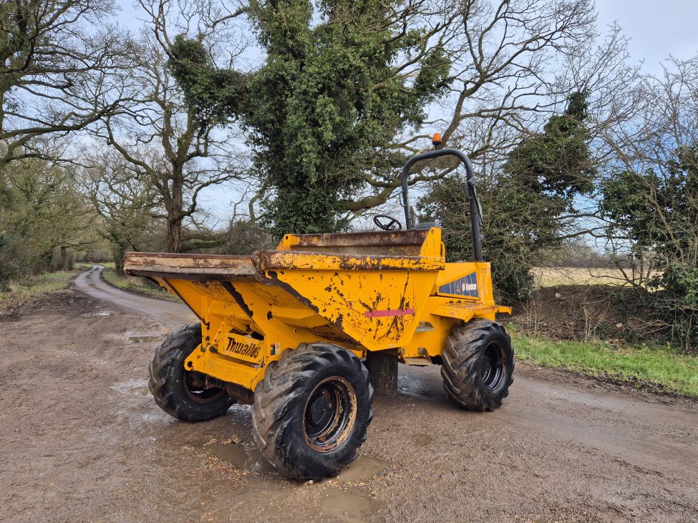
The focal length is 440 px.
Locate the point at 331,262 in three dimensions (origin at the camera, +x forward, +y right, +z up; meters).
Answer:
(2.85, -0.11, -0.01)

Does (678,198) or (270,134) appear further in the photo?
(270,134)

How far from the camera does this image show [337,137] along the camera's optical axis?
13.1m

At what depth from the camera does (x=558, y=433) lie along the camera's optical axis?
13.1 feet

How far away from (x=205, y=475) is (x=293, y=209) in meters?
11.6

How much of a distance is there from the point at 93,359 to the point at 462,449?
5795mm

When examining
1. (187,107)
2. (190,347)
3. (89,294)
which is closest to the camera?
(190,347)

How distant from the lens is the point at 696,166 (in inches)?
318

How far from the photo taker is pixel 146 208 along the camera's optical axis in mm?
24757

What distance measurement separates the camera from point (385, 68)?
1426cm

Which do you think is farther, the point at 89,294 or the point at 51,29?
the point at 89,294

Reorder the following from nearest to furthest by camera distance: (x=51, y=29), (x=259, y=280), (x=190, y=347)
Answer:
1. (x=259, y=280)
2. (x=190, y=347)
3. (x=51, y=29)

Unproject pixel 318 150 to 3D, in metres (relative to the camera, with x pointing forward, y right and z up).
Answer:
(13.19, -0.90, 3.30)

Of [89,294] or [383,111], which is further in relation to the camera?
[89,294]

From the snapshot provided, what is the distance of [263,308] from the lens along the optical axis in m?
3.12

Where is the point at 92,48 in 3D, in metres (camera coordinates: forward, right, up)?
(13.85, -8.02, 6.67)

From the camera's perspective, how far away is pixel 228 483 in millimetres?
2963

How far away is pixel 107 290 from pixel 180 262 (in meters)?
23.1

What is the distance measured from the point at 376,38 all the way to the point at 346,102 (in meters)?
2.11

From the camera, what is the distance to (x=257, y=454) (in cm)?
341

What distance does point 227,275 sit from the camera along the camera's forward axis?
271 cm

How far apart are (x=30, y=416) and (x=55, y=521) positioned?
2.25 meters

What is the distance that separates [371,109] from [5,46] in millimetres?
10824
